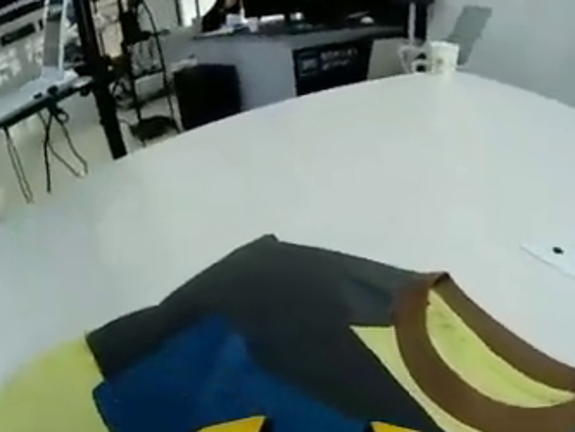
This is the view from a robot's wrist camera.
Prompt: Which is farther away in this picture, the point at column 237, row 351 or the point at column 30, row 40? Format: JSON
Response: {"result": "point at column 30, row 40"}

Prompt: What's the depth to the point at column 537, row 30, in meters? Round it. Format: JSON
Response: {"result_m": 1.69}

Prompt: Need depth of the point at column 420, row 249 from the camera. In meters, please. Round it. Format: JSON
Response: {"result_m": 0.25}

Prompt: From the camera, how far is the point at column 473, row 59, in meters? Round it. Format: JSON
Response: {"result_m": 2.01}

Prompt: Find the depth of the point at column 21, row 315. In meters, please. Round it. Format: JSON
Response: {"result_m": 0.23}

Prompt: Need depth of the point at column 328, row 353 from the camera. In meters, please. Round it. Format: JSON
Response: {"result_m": 0.18}

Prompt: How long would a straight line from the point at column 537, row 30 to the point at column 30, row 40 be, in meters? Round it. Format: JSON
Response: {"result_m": 6.54}

